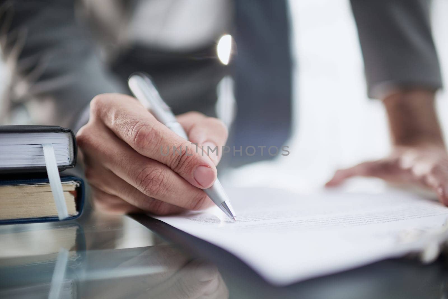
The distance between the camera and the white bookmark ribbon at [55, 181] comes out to 19.6 cm.
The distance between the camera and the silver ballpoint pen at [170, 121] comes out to 24.0 cm.
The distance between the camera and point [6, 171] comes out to 19.3 cm.
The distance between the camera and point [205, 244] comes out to 16.2 cm.
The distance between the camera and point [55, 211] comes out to 20.3 cm.
